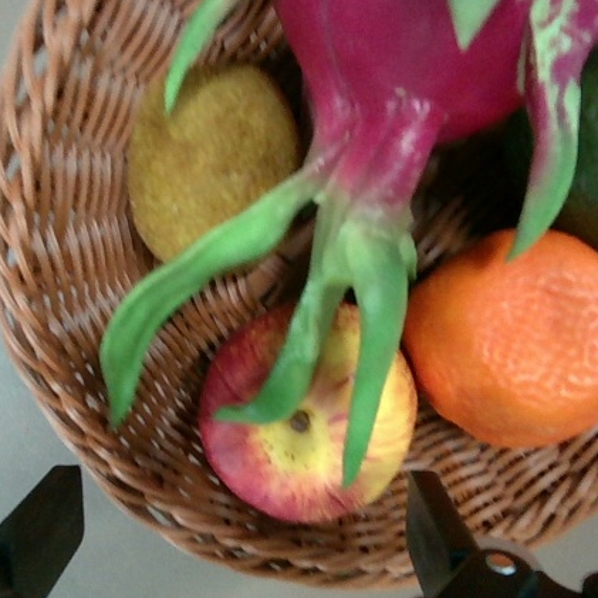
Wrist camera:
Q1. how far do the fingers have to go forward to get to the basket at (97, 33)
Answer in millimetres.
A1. ~6 mm

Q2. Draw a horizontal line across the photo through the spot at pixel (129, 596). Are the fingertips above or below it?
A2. Above

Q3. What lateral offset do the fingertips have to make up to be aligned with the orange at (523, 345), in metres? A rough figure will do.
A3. Right: 0.08 m

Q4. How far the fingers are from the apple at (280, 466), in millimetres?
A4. ~15 mm

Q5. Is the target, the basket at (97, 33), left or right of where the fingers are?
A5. Left

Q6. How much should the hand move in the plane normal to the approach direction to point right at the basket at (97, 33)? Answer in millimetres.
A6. Left: 43 mm / up: 138 mm

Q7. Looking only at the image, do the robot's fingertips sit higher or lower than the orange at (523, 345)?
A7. Lower

